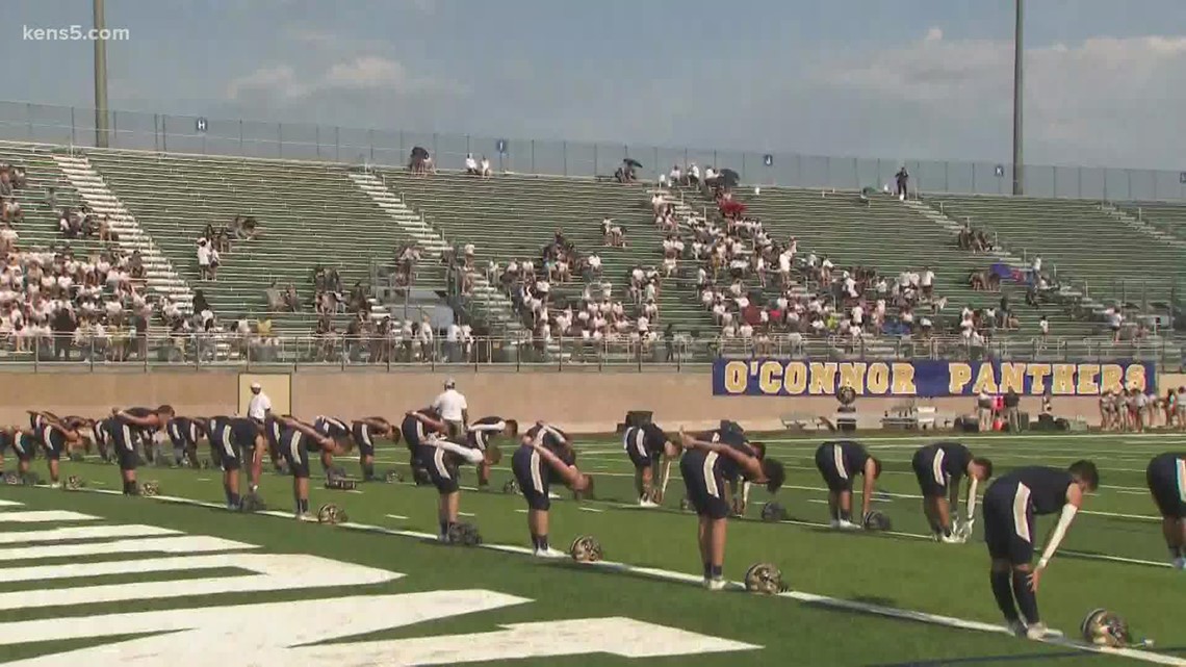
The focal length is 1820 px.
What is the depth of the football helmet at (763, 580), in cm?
1433.6
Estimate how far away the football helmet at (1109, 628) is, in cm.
1182.8
